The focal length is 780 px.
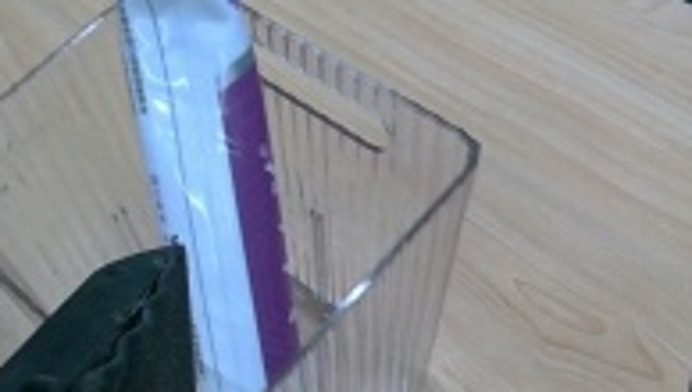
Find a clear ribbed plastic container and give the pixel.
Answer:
(379, 343)

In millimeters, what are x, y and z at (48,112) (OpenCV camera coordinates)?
(-80, -22, 214)

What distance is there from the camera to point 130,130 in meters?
0.240

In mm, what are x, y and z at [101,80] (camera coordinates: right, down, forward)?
(-68, -32, 222)

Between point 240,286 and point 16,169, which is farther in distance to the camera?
point 16,169

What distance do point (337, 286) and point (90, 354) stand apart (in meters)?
0.198

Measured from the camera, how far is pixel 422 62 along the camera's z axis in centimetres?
36.8

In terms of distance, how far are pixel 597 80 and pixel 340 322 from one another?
0.786 feet

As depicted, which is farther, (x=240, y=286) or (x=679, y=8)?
(x=679, y=8)

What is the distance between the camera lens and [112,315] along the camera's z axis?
0.261 feet

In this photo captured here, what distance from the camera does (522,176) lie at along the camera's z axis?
32.1 centimetres

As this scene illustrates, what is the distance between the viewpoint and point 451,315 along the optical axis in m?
0.281

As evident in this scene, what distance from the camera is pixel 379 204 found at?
8.77 inches

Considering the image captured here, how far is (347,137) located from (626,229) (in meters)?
0.144

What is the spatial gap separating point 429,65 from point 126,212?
0.168m

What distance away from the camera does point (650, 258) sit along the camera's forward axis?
0.293 m

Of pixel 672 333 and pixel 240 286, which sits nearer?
pixel 240 286

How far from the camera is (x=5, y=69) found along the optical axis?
378mm
